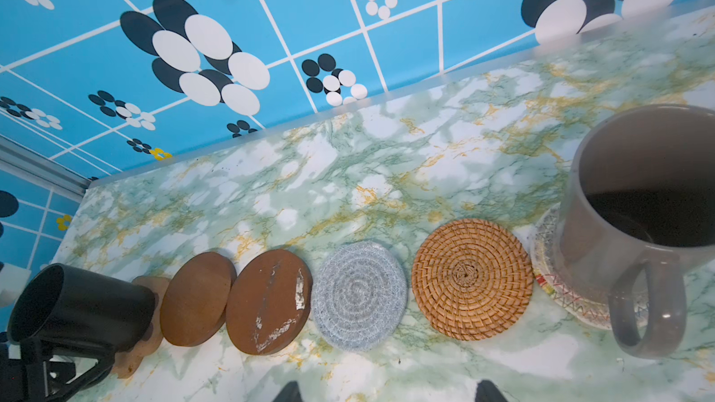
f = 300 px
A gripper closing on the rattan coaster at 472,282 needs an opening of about 4.1 in.
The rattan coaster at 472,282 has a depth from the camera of 10.7 in.
